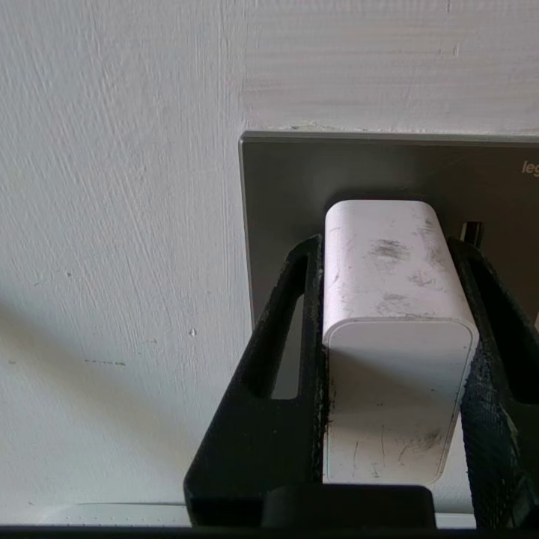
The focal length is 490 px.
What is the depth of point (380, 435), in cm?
10.5
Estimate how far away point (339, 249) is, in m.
0.106
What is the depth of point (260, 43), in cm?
11.0
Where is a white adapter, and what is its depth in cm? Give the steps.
Pixel: (400, 335)
Opposite edges: (322, 341), (477, 343)
Span in the image = sqrt((477 - 322)**2 + (343 - 341)**2) = 155 px
Physical span ~ 2.9 cm
Distance = focal length * physical span / span in the image = 490 * 2.9 / 155 = 9.2 cm
